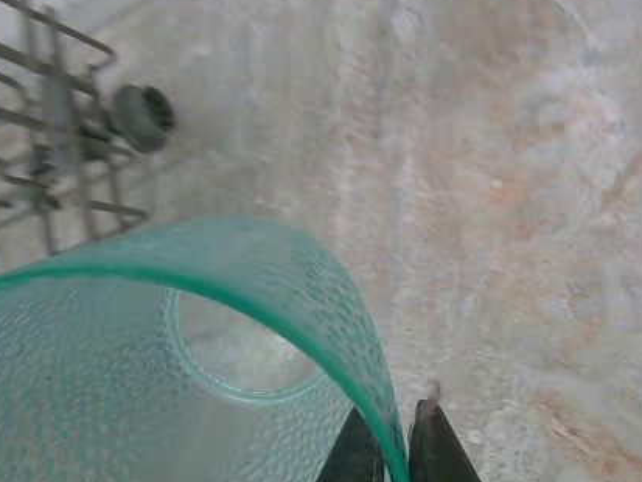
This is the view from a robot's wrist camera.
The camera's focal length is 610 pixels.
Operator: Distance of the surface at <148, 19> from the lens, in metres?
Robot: 0.352 m
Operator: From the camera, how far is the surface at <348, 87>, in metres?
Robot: 0.294 m
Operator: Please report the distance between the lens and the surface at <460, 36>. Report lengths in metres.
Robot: 0.273 m
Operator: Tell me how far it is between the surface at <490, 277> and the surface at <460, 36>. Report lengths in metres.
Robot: 0.112 m
